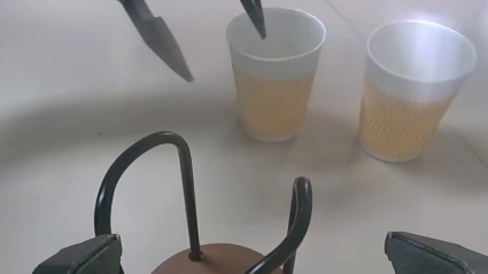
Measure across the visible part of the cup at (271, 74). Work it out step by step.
Physical size ~ 5.7 cm
Edges: (234, 74), (314, 74)
Size in pixels = 314 - 234 = 80 px
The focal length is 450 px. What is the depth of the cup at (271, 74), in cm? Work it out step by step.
Depth = focal length * physical size / size in pixels = 450 * 5.7 / 80 = 32.1 cm
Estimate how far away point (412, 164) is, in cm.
35.0
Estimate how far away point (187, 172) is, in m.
0.234
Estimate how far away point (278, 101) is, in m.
0.339
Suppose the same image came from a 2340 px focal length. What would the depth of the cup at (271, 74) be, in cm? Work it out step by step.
Depth = focal length * physical size / size in pixels = 2340 * 5.7 / 80 = 166.7 cm
